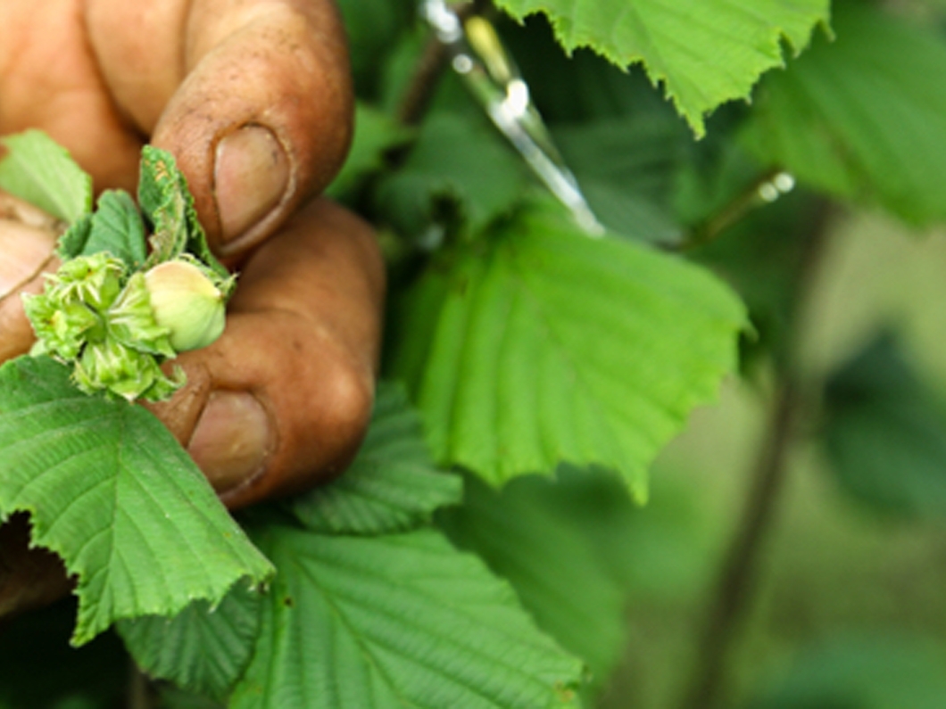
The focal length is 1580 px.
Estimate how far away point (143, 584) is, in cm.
18.6
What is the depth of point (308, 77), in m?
0.217
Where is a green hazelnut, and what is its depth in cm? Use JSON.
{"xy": [186, 302], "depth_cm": 18.9}
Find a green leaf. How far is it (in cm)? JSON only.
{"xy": [564, 351], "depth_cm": 26.9}
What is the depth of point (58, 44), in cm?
28.0
